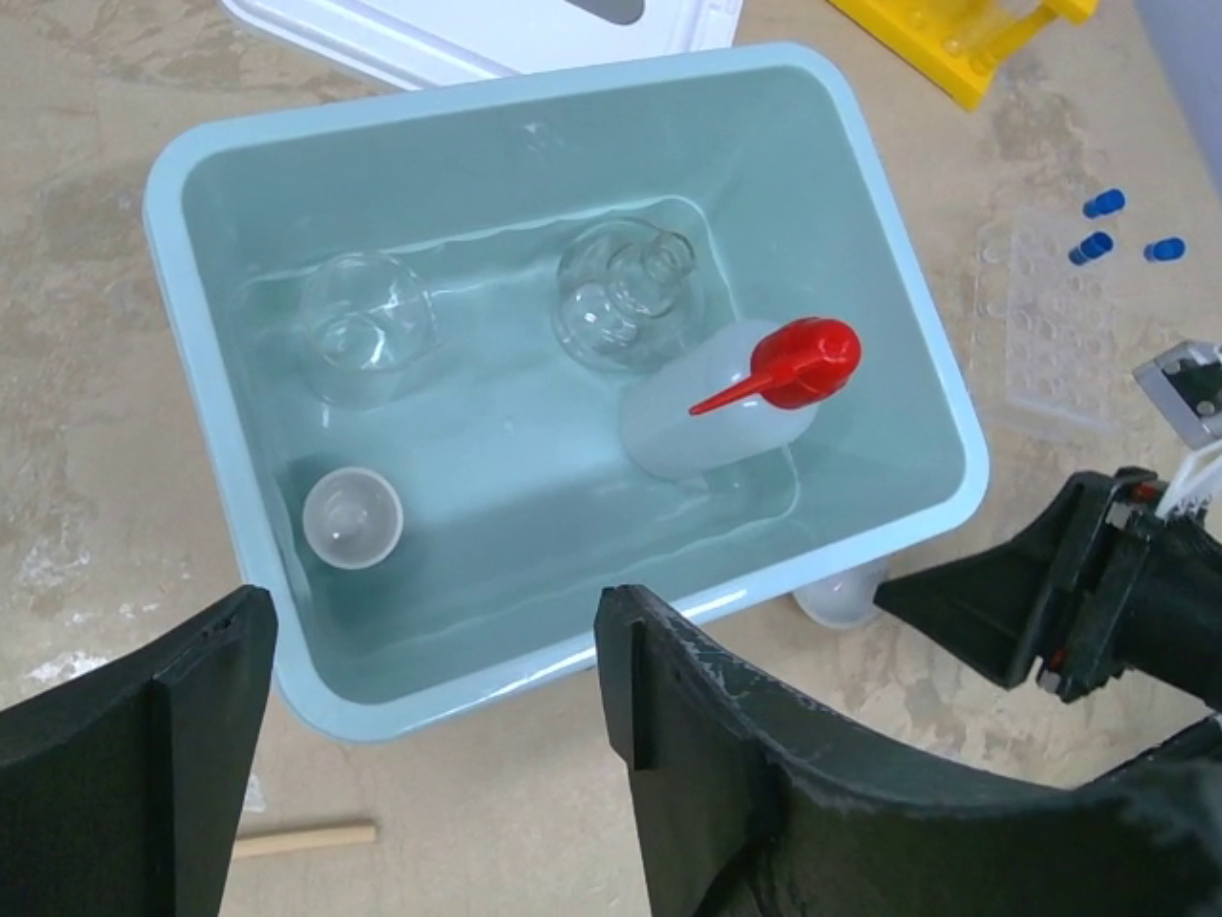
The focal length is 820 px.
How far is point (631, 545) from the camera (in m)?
0.44
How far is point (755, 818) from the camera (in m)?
0.07
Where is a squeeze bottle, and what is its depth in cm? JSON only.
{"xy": [795, 362], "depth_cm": 31.9}
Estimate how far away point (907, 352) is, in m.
0.34
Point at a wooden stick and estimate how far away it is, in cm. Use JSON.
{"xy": [338, 835], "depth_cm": 37.4}
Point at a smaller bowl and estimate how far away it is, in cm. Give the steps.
Pixel: (350, 505)
Endpoints: (352, 467), (352, 570)
Size in pixels = 570 − 467 = 103 px
Actual size ≈ 4.7 cm
Distance from the camera = focal length × actual size ÷ size in pixels = 820 × 4.7 ÷ 103 = 37.4 cm
